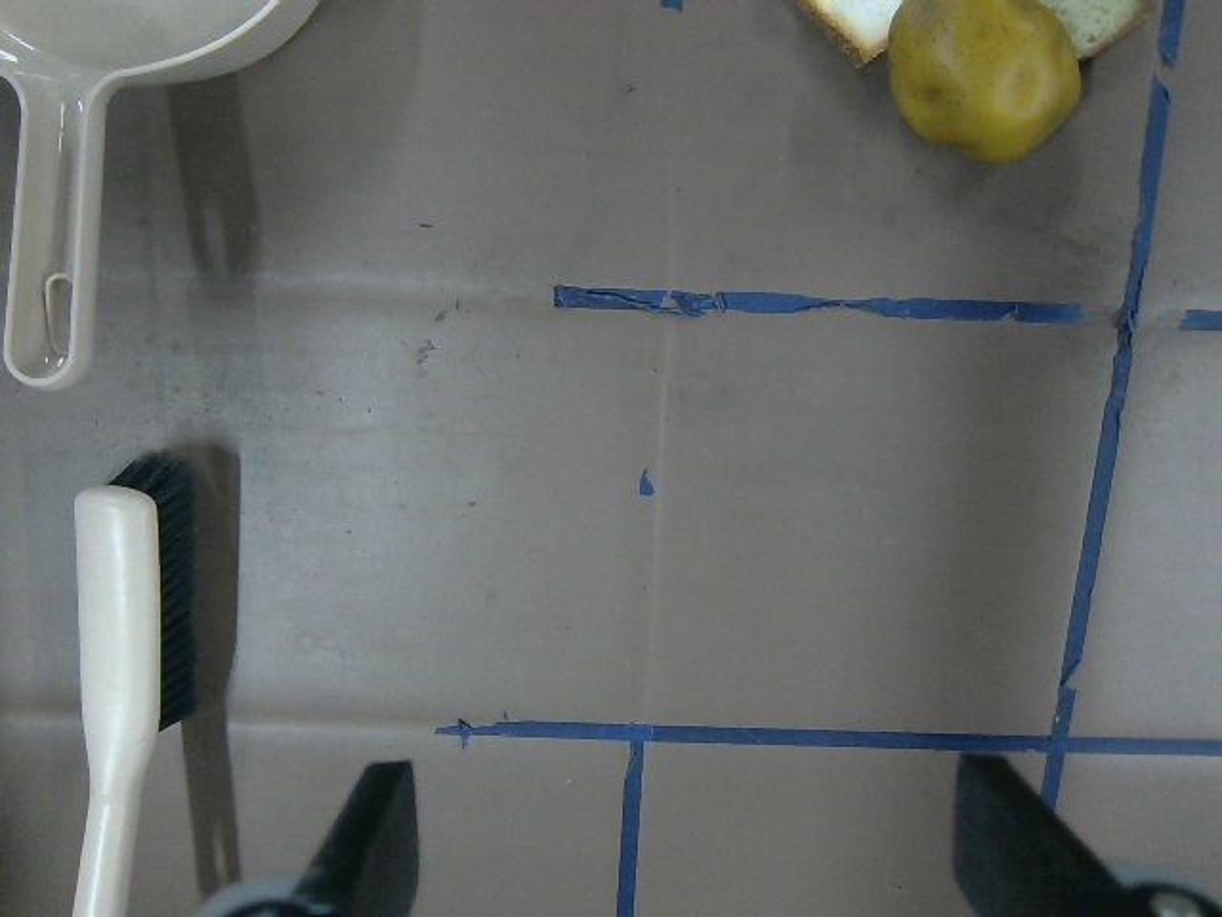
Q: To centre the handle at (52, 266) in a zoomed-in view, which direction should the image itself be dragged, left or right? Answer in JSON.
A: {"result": "right"}
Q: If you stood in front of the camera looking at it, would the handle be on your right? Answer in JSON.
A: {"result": "yes"}
